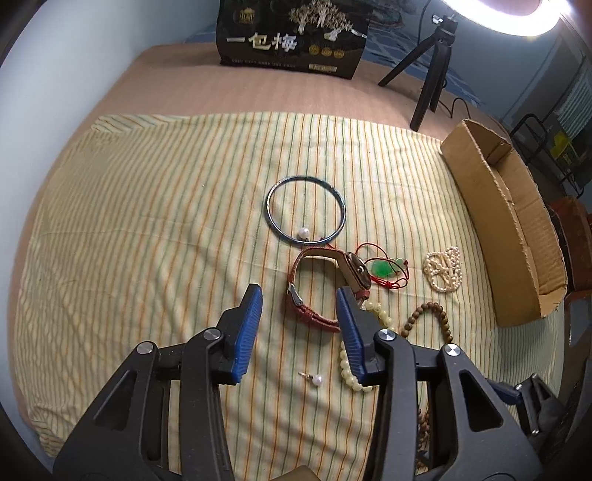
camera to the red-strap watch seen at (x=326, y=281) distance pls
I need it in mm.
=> 170
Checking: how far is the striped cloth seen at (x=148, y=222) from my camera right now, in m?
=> 0.17
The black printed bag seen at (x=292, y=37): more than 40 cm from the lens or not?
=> no
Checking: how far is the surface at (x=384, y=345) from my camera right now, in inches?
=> 3
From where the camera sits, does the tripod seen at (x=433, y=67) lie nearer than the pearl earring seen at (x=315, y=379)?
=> no
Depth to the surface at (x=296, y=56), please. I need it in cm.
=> 28
